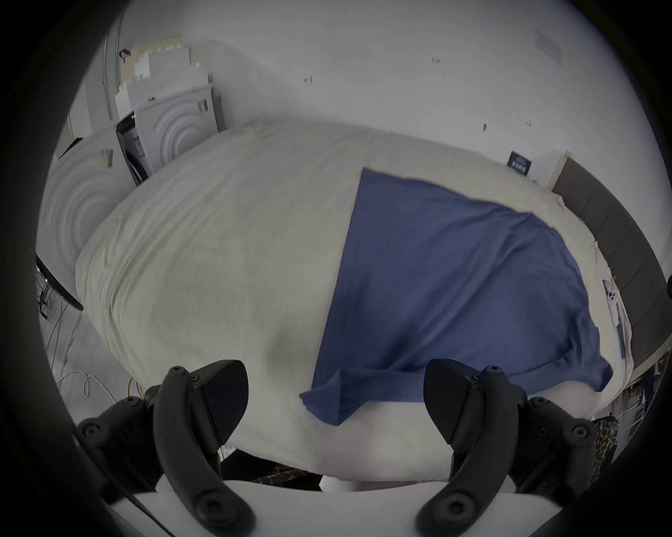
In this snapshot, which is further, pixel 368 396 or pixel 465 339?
pixel 465 339

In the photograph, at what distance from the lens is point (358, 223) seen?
0.308 m

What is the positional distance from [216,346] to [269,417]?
97mm

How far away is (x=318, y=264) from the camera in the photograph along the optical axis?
0.257m

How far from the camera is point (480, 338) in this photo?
0.195 meters

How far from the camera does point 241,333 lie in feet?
0.644

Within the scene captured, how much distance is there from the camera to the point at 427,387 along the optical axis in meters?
0.086

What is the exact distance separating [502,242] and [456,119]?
35.91 inches

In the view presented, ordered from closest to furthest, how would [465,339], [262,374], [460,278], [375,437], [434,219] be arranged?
[375,437]
[262,374]
[465,339]
[460,278]
[434,219]

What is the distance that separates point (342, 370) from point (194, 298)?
208mm

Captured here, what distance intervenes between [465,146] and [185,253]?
1291 mm

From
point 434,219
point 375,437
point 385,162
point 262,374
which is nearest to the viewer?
point 375,437

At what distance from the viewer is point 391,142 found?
648 millimetres

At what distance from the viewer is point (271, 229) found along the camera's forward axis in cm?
29.7

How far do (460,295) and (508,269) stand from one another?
14.2cm

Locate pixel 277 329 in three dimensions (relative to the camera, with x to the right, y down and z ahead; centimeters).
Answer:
(-6.4, 6.5, 20.2)

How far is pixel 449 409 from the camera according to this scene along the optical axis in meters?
0.062

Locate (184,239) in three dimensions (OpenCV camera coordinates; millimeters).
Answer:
(-270, -53, 283)

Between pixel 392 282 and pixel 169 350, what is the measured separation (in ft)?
0.966

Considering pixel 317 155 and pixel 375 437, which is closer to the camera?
pixel 375 437

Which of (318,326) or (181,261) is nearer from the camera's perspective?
(318,326)

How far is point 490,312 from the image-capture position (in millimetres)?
218

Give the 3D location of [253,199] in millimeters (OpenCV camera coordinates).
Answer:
(-162, -136, 350)
